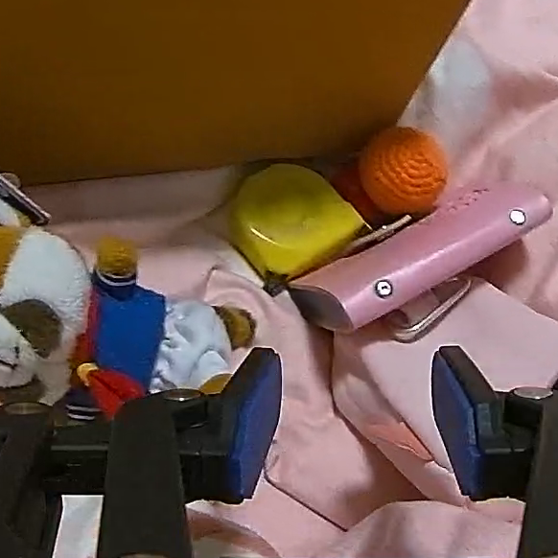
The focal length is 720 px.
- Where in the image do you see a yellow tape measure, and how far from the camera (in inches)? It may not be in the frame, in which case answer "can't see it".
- (x=291, y=220), 12.8 in
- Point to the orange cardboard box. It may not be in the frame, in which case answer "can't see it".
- (x=86, y=72)
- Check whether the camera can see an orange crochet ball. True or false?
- true
